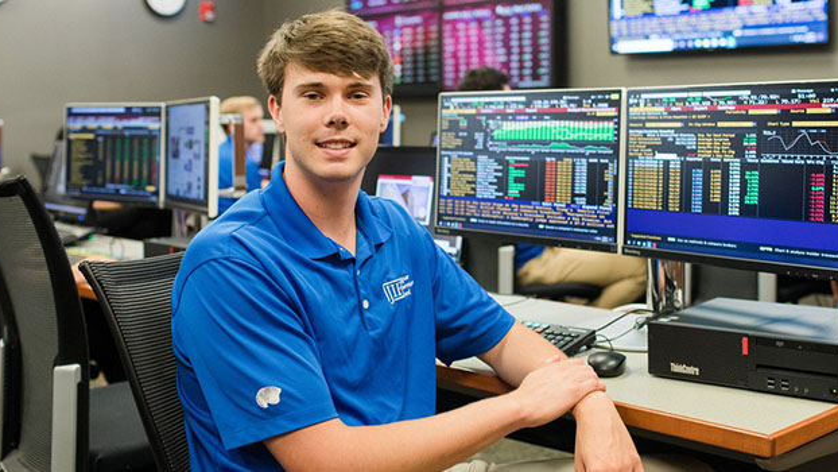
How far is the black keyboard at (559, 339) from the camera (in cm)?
181.1
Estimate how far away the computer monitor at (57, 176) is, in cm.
428.1
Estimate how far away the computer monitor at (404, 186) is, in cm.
265.8
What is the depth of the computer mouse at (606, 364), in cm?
164.5
